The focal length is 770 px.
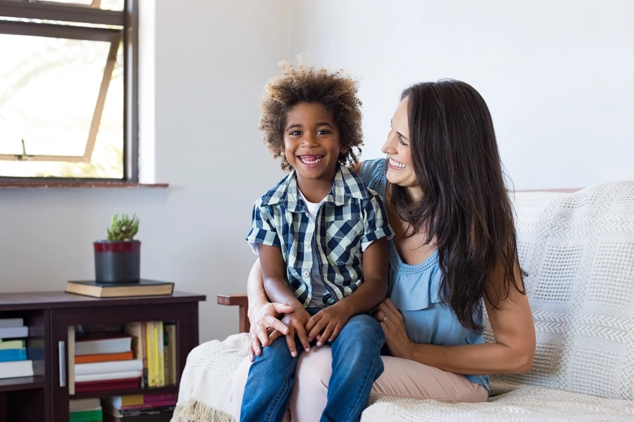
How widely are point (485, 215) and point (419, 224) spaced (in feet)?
0.54

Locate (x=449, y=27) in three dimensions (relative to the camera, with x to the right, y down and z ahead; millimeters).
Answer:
(424, -588, 2477)

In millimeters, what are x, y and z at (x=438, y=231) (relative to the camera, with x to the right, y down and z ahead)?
(244, 40, 1549)

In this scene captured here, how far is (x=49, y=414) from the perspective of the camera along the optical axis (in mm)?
2414

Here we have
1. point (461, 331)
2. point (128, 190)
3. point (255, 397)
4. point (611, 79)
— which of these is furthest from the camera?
point (128, 190)

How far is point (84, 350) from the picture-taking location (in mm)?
2498

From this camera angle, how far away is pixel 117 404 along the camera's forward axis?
2.57 meters

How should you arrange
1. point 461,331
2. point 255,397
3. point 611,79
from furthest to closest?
point 611,79, point 461,331, point 255,397

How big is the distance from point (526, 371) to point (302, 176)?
64cm

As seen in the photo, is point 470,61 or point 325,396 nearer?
point 325,396

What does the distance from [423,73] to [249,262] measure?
1.14 meters

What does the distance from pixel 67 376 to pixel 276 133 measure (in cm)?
118

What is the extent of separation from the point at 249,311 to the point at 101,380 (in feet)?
3.41

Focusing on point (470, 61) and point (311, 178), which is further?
point (470, 61)

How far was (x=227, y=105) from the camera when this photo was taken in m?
3.21

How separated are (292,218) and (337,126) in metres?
0.25

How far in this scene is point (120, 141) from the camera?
10.4 feet

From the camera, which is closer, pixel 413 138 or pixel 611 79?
pixel 413 138

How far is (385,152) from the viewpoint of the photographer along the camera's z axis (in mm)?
1615

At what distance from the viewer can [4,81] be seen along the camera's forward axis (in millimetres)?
2980

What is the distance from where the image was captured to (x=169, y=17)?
309 centimetres

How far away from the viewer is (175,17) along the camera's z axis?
3.10 meters

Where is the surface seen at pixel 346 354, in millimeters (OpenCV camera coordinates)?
(52, 254, 1367)
